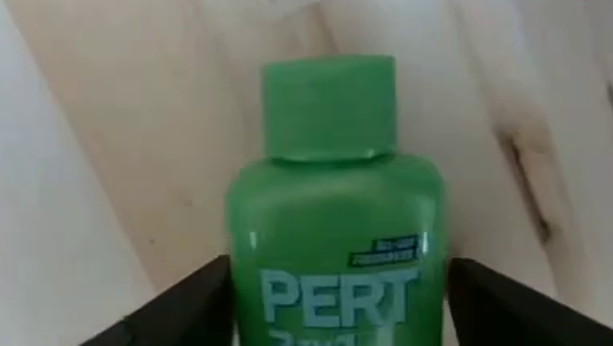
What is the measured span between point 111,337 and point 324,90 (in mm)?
47

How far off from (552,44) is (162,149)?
7.7cm

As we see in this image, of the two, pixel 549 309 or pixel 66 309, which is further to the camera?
pixel 66 309

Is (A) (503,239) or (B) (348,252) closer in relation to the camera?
(B) (348,252)

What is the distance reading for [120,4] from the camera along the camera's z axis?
9.5 centimetres

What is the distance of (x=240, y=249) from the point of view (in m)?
0.085

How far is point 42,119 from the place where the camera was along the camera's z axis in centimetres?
9.9

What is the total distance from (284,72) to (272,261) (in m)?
0.030

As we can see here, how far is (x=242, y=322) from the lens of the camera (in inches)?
3.50

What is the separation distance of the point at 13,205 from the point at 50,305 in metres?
0.022

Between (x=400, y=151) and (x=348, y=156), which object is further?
(x=400, y=151)

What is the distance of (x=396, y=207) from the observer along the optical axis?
3.14 inches

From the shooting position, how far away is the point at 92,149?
101 mm

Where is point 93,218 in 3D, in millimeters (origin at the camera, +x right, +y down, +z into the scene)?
(-43, 9, 104)

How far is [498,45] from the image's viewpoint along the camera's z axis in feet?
0.326

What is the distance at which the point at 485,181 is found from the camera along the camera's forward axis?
0.344 ft

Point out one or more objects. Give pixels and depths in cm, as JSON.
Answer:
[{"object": "small bottle", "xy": [333, 284], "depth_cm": 8.0}]

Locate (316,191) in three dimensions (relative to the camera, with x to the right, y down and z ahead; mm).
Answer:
(1, 3, 80)
